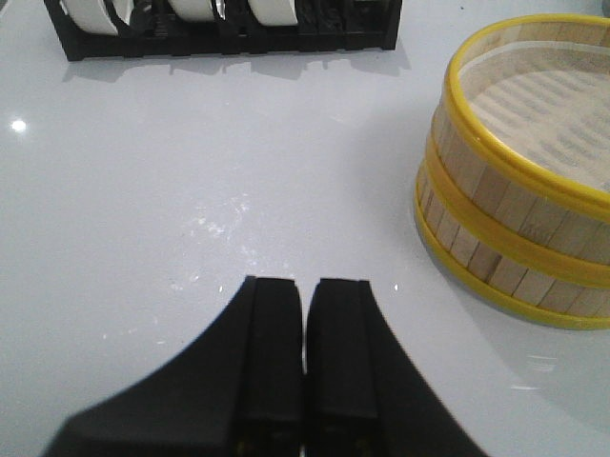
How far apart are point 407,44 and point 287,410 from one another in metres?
0.596

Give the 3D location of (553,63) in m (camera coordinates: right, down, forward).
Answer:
(0.209, -0.122, 0.399)

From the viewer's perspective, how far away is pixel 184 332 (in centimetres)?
33.8

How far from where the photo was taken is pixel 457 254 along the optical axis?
1.165ft

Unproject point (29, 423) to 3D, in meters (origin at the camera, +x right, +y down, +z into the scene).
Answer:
(-0.176, 0.137, 0.298)

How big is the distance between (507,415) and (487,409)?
12 millimetres

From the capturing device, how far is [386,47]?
0.586 m

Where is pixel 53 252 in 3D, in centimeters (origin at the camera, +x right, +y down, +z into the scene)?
(-20.6, 3.7, 38.5)

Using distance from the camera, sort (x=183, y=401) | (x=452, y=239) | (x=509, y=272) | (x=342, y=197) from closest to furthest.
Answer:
1. (x=183, y=401)
2. (x=509, y=272)
3. (x=452, y=239)
4. (x=342, y=197)

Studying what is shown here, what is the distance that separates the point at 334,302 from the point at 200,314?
26.7 cm

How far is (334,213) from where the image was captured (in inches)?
16.31

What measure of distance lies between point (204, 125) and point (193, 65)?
0.117 m

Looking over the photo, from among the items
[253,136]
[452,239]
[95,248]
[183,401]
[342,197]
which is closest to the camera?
[183,401]

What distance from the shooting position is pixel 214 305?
35.2 cm

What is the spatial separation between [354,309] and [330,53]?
0.532 m

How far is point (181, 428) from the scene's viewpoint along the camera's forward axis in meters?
0.062

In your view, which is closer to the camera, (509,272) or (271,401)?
(271,401)

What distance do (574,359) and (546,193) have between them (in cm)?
13.6

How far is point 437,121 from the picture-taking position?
354 millimetres

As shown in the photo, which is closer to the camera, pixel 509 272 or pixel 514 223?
pixel 514 223

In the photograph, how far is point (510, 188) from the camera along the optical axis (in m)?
0.286

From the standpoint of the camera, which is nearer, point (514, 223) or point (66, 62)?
point (514, 223)

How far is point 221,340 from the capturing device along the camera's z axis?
0.275 ft
